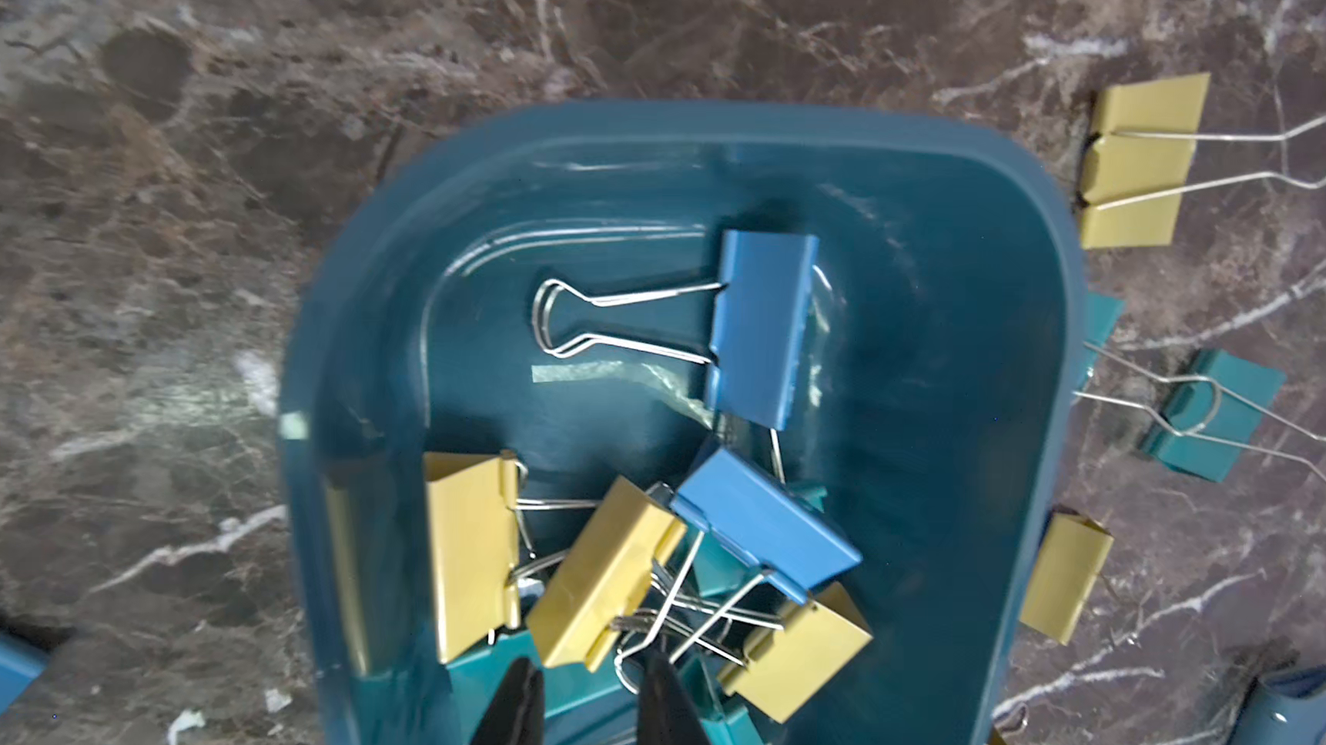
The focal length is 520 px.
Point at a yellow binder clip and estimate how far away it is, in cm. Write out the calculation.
Location: (1077, 542)
Edges: (1038, 630), (1086, 518)
Size in the image = sqrt((1086 - 1038)^2 + (630 - 518)^2) = 122 px
Real size ≈ 5.2 cm
Depth = focal length * real size / size in the image = 520 * 5.2 / 122 = 22.2 cm
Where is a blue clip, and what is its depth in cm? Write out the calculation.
Location: (728, 500)
Edges: (690, 471), (832, 577)
Size in the image = sqrt((832 - 690)^2 + (577 - 471)^2) = 177 px
Real size ≈ 5.4 cm
Depth = focal length * real size / size in the image = 520 * 5.4 / 177 = 15.9 cm
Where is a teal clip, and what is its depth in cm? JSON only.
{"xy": [1159, 442], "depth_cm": 23.4}
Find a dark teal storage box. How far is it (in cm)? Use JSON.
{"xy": [939, 324], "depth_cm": 13.8}
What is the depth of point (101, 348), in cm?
12.1
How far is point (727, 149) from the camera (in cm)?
8.6
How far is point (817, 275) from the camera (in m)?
0.162
